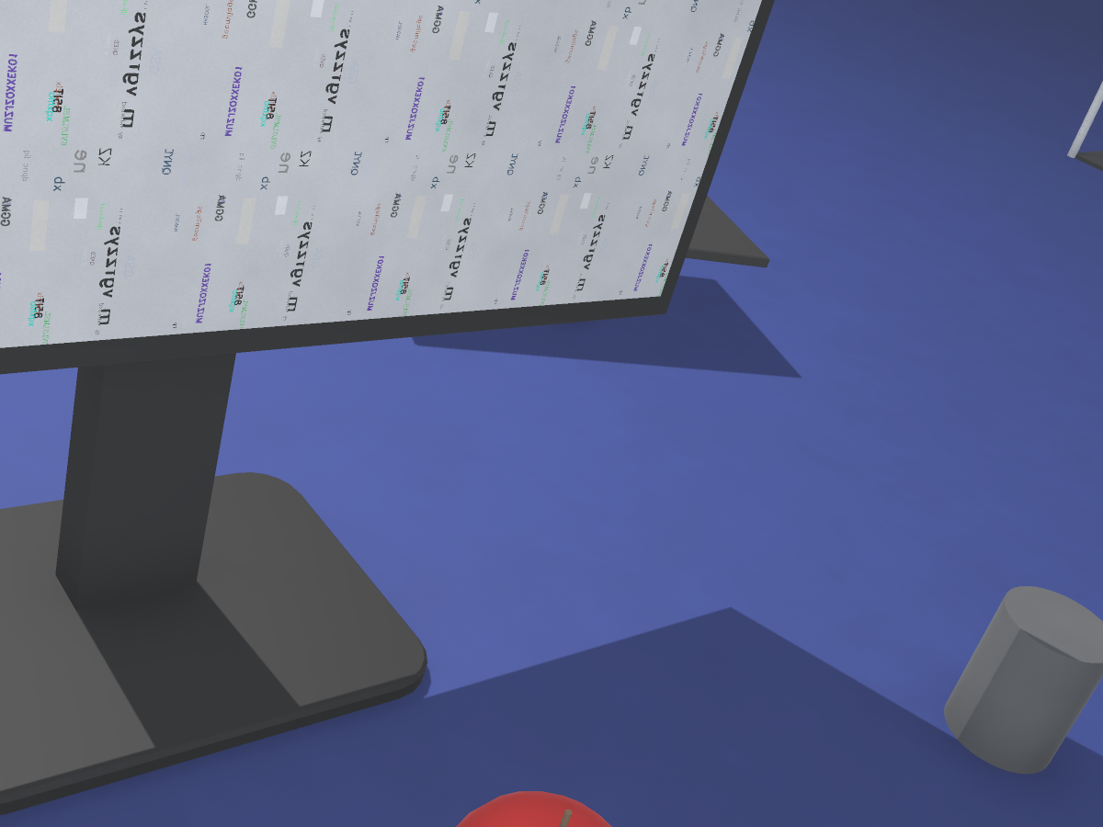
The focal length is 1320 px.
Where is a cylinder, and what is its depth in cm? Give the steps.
Position in the image: (1027, 680)
Endpoints: (985, 760), (1073, 600)
Apparent span = sqrt((1073 - 985)**2 + (760 - 600)**2) = 183 px
True span ~ 9.2 cm
Depth = focal length * true span / apparent span = 1320 * 9.2 / 183 = 66.4 cm
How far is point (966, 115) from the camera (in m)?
2.01
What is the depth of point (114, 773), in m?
0.50
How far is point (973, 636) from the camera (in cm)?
76.0
